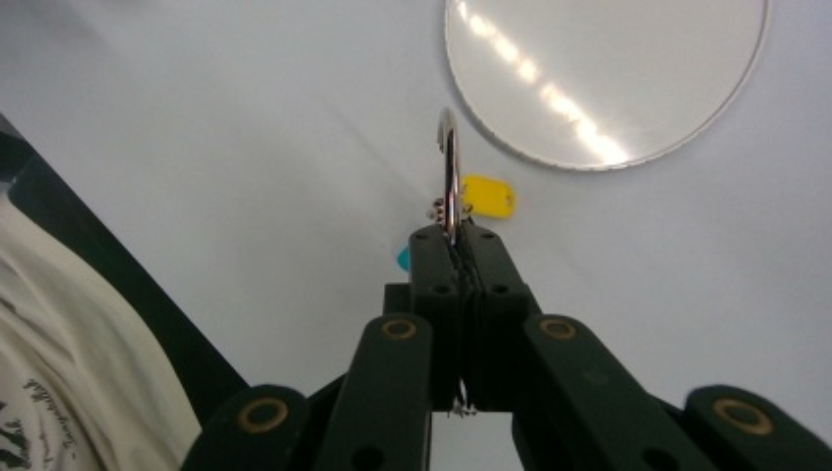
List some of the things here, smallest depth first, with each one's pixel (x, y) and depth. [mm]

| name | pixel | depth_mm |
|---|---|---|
| round clear plate | [581, 85] | 238 |
| yellow key tag | [487, 197] | 256 |
| white printed cloth | [87, 385] | 356 |

